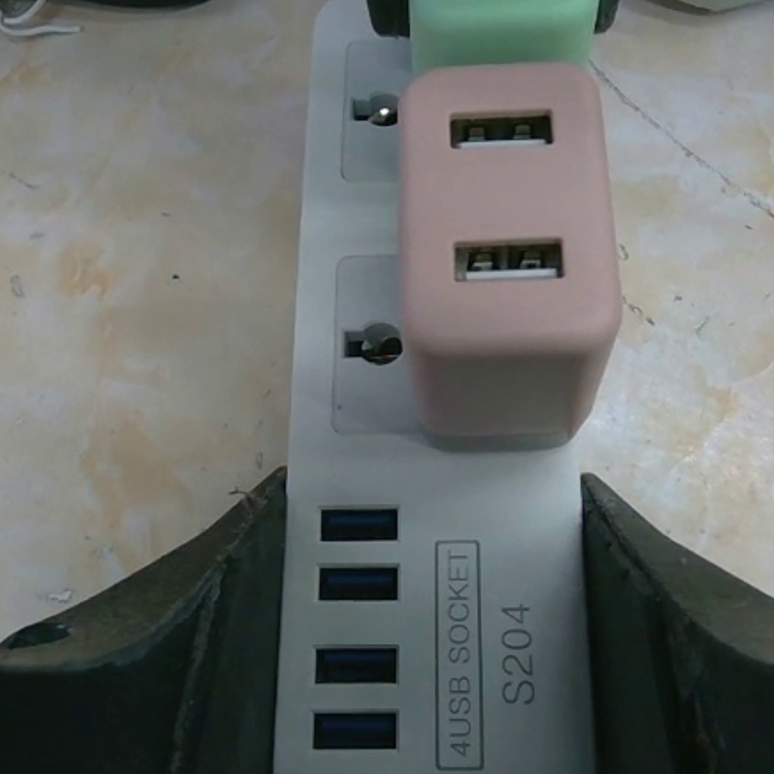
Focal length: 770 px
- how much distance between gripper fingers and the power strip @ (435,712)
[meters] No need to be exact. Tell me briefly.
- About 0.04 m.
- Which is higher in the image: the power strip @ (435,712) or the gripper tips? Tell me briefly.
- In the image, the gripper tips appear higher than the power strip @ (435,712).
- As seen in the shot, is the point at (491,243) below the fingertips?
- No.
